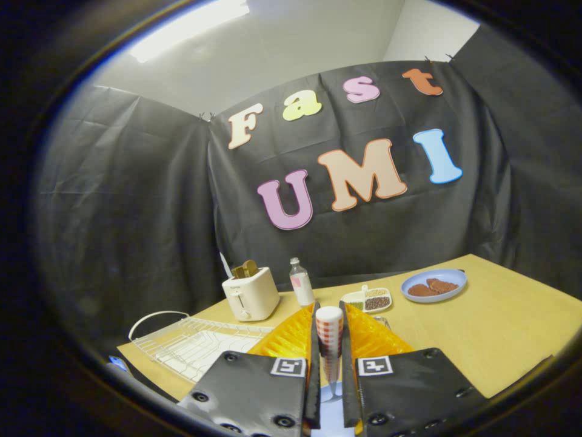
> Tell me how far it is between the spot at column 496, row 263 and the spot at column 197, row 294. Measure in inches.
54.2 in
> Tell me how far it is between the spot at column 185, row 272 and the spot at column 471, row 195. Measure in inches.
52.4 in
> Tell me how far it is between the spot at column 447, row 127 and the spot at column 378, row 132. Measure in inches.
14.3 in
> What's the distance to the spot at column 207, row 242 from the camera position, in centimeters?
96.9 cm
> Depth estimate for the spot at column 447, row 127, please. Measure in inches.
25.0 in
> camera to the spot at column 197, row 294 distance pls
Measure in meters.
0.808 m
